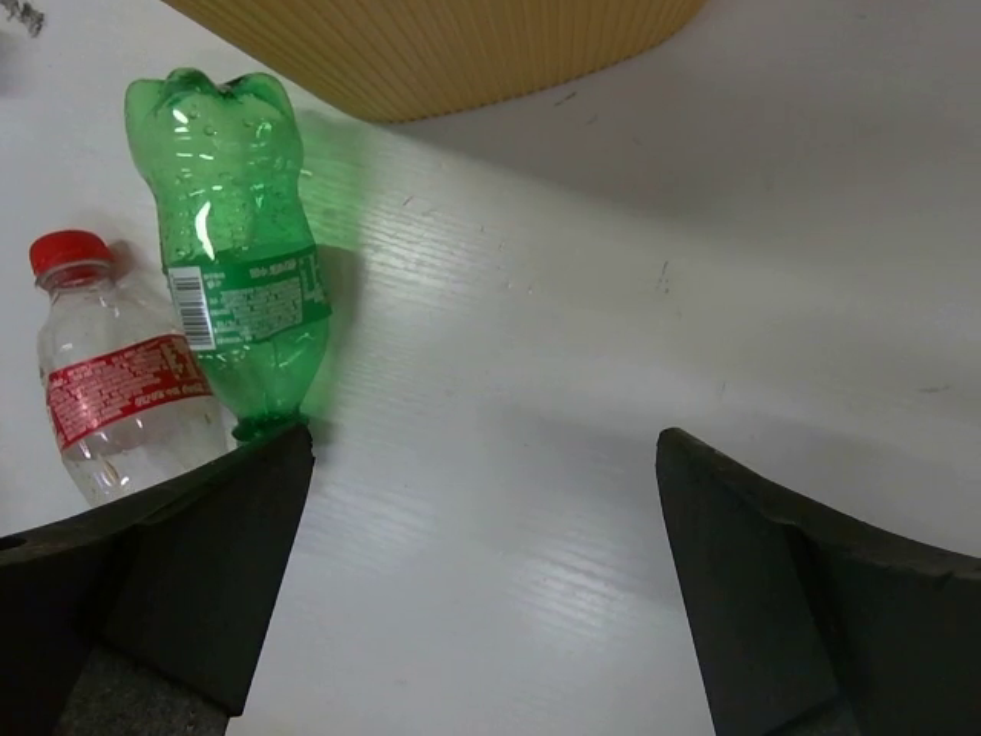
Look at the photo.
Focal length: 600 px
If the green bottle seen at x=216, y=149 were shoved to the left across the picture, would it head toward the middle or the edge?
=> the edge
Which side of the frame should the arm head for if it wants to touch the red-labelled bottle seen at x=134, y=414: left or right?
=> left
